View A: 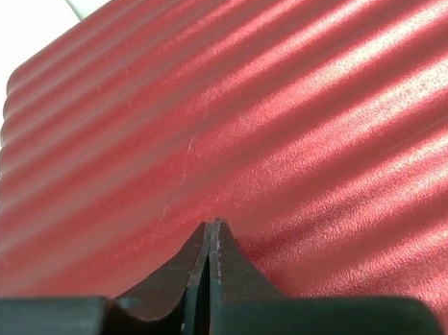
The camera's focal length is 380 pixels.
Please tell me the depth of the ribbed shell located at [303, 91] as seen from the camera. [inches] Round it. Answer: The camera is 7 inches from the ribbed shell located at [303, 91].
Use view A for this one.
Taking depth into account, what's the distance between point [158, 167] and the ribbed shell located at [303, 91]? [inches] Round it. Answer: About 3 inches.
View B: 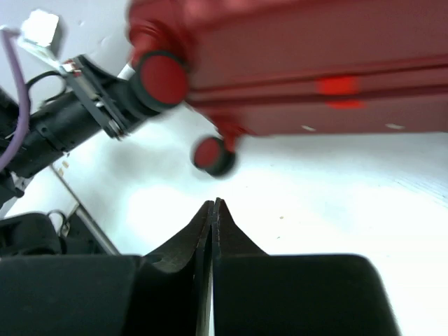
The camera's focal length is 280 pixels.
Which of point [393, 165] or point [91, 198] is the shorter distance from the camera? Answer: Closer: point [393, 165]
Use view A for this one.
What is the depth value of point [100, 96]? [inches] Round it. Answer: 10 inches.
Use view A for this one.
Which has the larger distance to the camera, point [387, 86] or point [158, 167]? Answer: Point [158, 167] is the more distant one.
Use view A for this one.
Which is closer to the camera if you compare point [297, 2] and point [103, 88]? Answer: It's point [297, 2].
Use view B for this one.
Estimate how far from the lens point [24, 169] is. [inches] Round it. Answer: Close to 12 inches.
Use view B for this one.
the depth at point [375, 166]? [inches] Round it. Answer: Depth: 13 inches.
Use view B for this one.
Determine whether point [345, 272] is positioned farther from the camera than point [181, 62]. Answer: No
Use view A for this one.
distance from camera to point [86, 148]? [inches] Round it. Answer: It's 9 inches away.
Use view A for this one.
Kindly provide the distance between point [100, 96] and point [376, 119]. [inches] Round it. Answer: approx 7 inches
